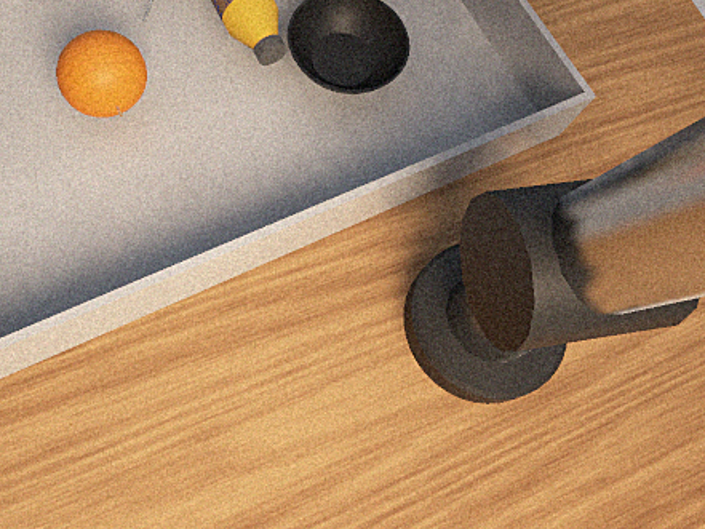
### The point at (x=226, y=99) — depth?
Roughly 681 mm from the viewpoint.

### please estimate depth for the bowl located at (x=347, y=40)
Roughly 725 mm from the viewpoint.

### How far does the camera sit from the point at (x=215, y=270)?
Its depth is about 586 mm.

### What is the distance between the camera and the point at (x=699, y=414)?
I'd estimate 675 mm.

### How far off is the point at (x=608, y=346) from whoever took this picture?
The point at (x=608, y=346) sits about 680 mm away.

